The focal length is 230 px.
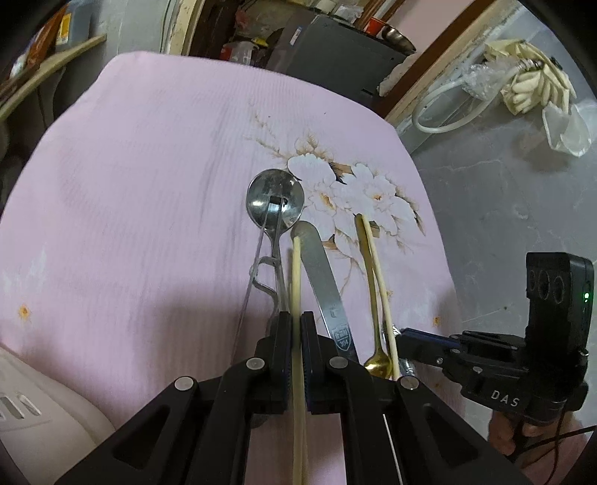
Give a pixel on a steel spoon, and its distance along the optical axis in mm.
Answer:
(275, 198), 154 mm

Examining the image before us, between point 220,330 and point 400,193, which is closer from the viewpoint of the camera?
point 220,330

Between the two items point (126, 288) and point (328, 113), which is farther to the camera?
point (328, 113)

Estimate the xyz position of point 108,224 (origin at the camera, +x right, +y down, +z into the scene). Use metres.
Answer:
(-0.119, -0.023, 0.110)

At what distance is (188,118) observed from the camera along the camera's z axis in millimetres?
168

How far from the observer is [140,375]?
9.0cm

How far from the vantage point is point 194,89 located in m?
0.184

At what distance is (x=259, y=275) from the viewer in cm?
14.1

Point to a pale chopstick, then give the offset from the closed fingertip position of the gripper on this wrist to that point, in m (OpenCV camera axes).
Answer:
[381, 284], offset (0.068, -0.016, 0.040)

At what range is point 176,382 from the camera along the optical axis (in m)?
0.064

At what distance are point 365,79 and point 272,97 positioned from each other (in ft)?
2.824

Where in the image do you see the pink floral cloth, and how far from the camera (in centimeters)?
[131, 187], 12.5 centimeters

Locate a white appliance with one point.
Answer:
(34, 407)

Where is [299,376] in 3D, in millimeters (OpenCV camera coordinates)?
(2, 59, 107)

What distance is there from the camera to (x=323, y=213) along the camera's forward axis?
18.7 cm

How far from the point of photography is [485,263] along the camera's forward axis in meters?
0.438

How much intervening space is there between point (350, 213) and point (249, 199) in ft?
0.308

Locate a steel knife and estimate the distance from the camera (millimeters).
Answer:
(321, 272), 158 millimeters

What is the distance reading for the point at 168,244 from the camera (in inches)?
4.90

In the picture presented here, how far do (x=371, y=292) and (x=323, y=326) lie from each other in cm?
5.2

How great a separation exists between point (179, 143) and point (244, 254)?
11.3cm
